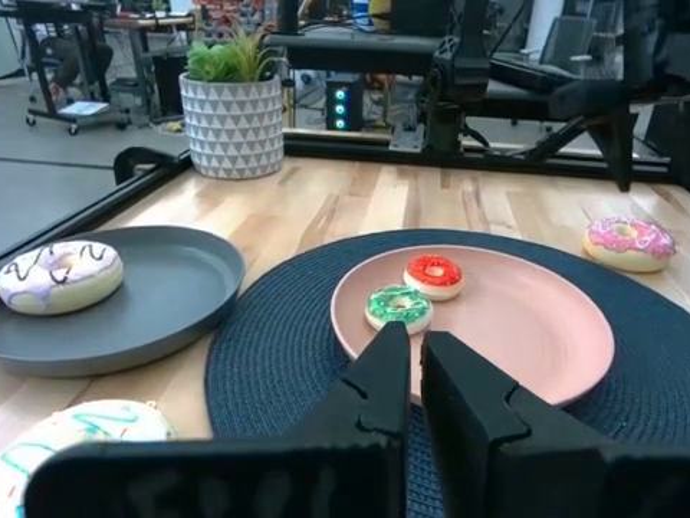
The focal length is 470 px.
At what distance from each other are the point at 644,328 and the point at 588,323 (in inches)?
3.22

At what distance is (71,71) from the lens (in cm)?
410.2

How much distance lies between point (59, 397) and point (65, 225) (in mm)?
266

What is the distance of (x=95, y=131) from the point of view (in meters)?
3.907

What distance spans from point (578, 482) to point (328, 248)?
0.450m

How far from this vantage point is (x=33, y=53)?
3.803m

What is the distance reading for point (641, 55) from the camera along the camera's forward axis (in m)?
0.383

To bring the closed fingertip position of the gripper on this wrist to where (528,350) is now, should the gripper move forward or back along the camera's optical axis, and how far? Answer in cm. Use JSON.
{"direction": "forward", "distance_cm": 21.8}

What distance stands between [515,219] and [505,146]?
271mm

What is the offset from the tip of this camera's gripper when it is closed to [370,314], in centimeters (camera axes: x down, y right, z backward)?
(2.1, 0.1, -23.6)

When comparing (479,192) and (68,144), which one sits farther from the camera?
(68,144)

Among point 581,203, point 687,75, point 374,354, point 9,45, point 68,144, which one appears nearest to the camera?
point 374,354

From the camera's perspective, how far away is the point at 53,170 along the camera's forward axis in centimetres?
321.0

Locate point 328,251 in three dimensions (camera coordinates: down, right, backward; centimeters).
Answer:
(-0.8, -1.6, -48.1)

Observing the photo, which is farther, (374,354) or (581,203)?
(581,203)

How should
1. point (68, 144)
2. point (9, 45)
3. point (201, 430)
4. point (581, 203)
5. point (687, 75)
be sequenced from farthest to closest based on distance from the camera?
1. point (9, 45)
2. point (68, 144)
3. point (581, 203)
4. point (687, 75)
5. point (201, 430)

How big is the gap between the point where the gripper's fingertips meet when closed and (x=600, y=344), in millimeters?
251

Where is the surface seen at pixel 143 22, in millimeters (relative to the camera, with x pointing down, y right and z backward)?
(-1978, -1681, -4008)

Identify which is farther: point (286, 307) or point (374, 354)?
point (286, 307)

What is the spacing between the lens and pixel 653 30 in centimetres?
37.3

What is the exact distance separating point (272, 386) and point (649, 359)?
279 mm

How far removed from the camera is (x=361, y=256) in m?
0.475

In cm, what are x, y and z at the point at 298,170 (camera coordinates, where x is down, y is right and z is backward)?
(-13.6, -7.1, -72.8)

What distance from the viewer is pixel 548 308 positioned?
14.20 inches

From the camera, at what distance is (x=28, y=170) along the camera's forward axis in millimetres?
3201

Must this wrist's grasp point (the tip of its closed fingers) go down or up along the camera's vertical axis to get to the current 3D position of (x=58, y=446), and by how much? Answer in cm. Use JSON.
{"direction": "down", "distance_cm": 6.8}

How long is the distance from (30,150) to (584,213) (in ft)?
13.022
